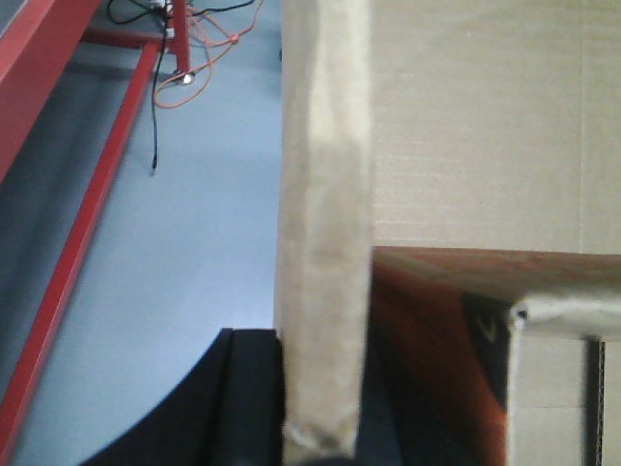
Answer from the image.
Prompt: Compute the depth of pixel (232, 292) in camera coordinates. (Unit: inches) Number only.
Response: 42

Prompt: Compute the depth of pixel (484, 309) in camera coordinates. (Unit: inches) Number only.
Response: 4

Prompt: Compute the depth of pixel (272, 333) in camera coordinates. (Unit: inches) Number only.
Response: 4

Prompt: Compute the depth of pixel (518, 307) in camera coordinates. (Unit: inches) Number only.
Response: 4

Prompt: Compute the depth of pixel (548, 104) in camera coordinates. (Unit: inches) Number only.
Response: 11

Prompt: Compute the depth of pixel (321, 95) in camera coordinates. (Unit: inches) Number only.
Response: 3

